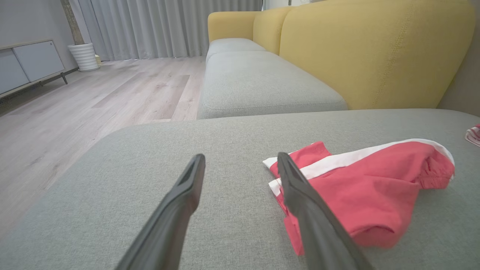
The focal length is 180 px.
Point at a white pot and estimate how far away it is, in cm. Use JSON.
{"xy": [84, 56], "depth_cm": 259.9}
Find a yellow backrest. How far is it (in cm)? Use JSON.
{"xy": [375, 52], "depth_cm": 58.7}
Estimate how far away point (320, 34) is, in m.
0.899
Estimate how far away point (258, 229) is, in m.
0.219
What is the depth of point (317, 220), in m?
0.064
